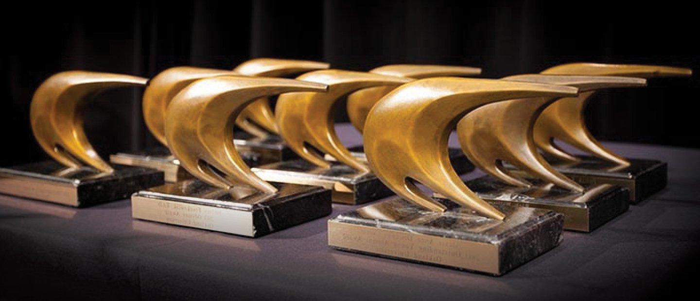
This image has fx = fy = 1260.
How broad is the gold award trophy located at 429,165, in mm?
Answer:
155
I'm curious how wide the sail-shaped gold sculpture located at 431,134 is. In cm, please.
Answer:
17.5
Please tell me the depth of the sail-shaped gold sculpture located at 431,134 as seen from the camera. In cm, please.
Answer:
100.9
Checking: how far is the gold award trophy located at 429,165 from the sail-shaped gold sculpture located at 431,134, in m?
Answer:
0.028
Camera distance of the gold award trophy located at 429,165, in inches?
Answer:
40.2
